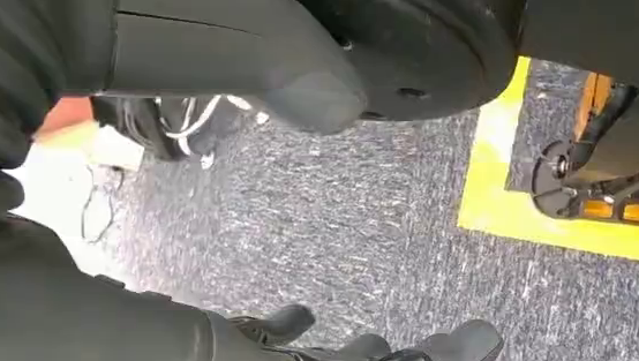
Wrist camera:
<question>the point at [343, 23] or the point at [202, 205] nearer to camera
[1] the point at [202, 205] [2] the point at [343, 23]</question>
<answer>2</answer>
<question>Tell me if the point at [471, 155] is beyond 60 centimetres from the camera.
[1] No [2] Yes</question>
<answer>1</answer>
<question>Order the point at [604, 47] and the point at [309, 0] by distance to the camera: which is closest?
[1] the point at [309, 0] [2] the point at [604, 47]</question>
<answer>1</answer>
